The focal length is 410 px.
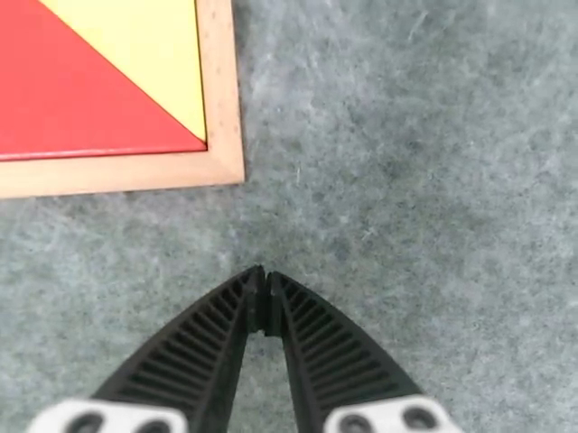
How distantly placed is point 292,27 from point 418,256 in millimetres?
85

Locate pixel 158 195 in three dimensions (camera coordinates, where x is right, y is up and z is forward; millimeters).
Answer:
(-42, 7, 125)

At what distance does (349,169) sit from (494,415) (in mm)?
104

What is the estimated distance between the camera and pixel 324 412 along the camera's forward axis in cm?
7.8

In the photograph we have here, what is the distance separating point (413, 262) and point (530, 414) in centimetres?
7.4

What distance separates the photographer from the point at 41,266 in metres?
0.122

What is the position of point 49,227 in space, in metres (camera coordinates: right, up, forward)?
(-0.073, -0.003, 0.121)

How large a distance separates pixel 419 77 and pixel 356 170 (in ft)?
0.123

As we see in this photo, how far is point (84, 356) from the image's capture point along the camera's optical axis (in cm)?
12.5

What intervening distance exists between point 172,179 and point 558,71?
13.6 centimetres

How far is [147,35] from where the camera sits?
11.3 centimetres

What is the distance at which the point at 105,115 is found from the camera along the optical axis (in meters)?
0.112

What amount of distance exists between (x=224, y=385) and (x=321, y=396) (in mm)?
23

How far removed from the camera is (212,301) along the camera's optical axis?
4.25 inches

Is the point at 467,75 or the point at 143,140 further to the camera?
the point at 467,75

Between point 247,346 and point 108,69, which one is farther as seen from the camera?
point 247,346

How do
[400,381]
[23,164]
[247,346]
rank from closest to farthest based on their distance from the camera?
1. [400,381]
2. [23,164]
3. [247,346]

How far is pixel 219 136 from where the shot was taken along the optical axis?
0.119 metres

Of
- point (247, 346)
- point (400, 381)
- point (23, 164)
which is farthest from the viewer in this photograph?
point (247, 346)

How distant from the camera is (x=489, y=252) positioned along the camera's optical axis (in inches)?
5.64

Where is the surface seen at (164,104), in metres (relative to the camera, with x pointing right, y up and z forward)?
(-0.037, 0.032, 0.115)

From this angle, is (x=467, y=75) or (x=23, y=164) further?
(x=467, y=75)

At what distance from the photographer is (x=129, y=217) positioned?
0.124 m
